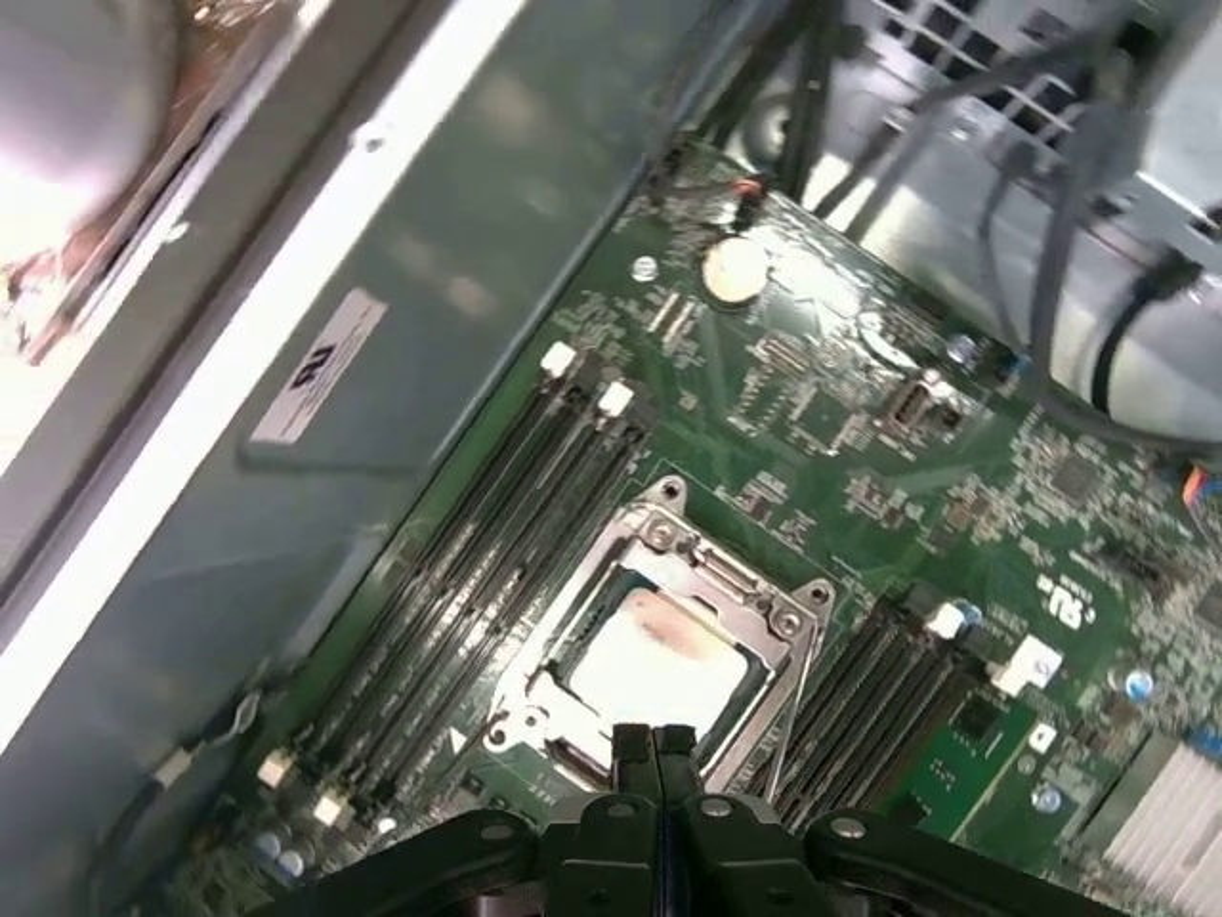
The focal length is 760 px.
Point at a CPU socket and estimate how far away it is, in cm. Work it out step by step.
Pixel: (663, 631)
Endpoints: (556, 594), (762, 736)
Apparent size = sqrt((762 - 556)**2 + (736 - 594)**2) = 250 px
True size ~ 7.7 cm
Distance = focal length * true size / apparent size = 760 * 7.7 / 250 = 23.4 cm
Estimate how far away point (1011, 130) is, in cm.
24.1
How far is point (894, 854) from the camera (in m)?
0.10
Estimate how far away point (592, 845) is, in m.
0.10
